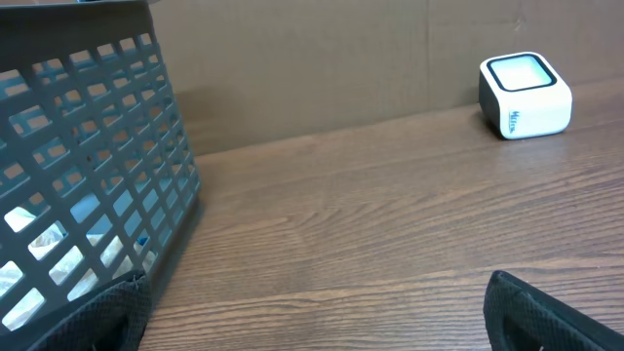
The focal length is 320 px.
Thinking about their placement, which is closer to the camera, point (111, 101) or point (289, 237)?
point (111, 101)

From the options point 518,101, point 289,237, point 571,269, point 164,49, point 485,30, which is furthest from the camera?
point 164,49

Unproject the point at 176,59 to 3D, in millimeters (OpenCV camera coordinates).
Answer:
(-252, -216, 582)

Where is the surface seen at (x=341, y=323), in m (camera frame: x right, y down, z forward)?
(0.024, 0.124, 0.268)

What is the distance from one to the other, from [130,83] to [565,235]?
1.439 feet

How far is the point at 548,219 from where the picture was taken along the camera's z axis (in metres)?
0.313

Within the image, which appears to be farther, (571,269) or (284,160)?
(284,160)

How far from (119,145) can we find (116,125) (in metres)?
0.018

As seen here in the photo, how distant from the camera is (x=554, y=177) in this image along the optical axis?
0.365 m

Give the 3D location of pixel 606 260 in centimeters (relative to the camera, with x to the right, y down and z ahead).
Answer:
(24.7, 7.0, 26.3)

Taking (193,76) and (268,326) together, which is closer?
(268,326)

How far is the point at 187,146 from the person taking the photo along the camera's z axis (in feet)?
1.390

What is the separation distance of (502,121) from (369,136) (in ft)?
0.683

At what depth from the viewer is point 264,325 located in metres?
0.282

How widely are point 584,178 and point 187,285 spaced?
45.7 centimetres

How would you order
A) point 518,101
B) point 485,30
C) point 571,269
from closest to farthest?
1. point 571,269
2. point 518,101
3. point 485,30

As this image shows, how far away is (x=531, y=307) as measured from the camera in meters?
0.076

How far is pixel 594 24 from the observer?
1.704 ft

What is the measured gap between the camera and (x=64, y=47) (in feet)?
0.740

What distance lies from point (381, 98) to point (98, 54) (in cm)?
45.7

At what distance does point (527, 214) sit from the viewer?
32.6 cm

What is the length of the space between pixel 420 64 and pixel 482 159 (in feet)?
0.743

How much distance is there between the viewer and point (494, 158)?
0.423 m
